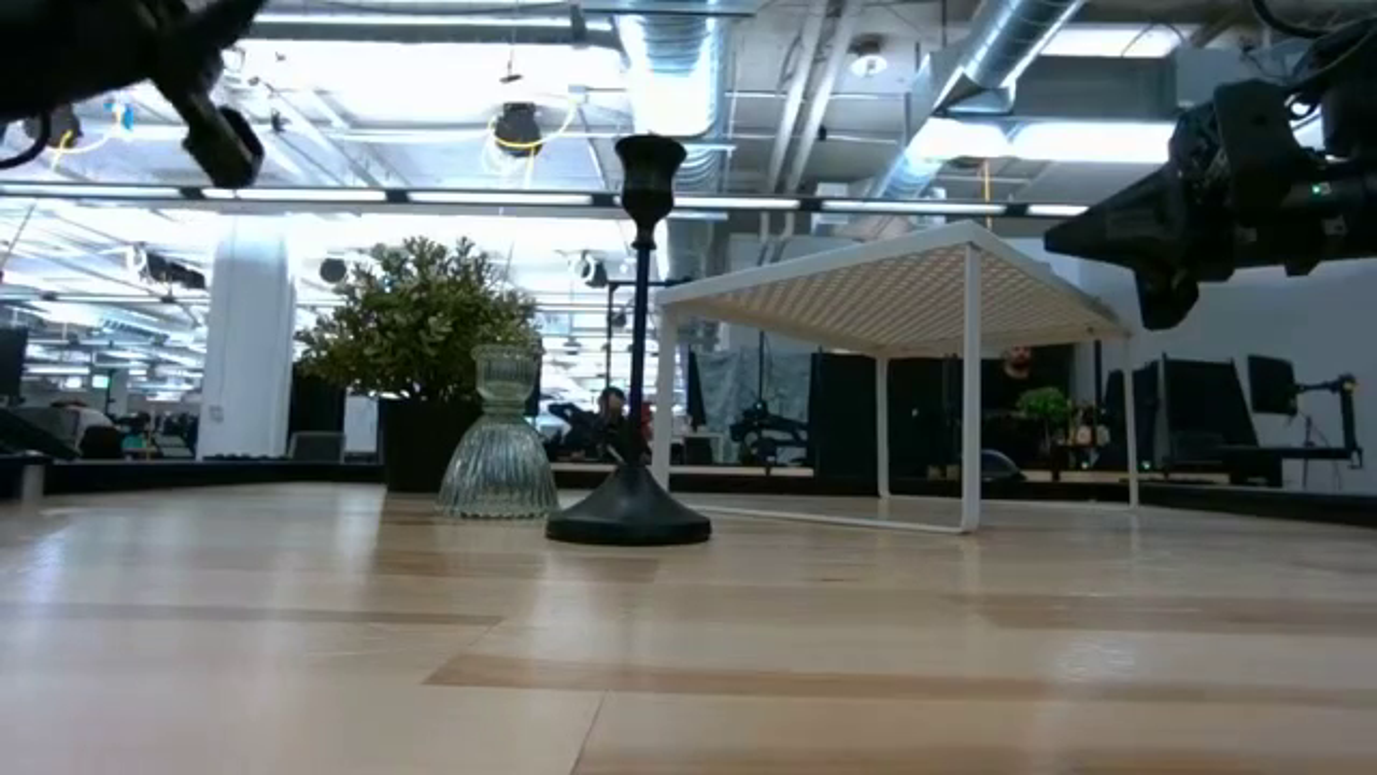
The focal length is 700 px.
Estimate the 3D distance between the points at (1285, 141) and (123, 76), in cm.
58.2
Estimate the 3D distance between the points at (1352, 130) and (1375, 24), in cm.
5.6
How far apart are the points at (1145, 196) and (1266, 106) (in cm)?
8.1
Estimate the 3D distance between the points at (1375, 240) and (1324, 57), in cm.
11.8
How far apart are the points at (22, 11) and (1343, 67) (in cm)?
70.1
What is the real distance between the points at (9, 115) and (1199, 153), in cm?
68.1
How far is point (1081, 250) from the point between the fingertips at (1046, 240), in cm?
2.3
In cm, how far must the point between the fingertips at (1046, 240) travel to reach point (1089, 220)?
2.7
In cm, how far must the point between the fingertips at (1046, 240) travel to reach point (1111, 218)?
3.8
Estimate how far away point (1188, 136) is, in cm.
45.2
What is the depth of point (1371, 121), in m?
0.394
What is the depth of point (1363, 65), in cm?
39.8
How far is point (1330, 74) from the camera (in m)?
0.414
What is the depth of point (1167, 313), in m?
0.479
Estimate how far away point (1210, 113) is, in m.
0.380
